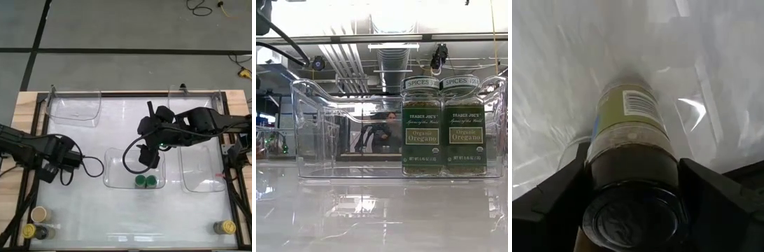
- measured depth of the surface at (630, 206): 0.08m
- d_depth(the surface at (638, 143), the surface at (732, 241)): 0.03m
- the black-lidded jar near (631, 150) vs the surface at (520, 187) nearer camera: The black-lidded jar near (631, 150)
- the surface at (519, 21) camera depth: 0.14m
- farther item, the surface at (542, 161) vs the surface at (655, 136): The surface at (542, 161)
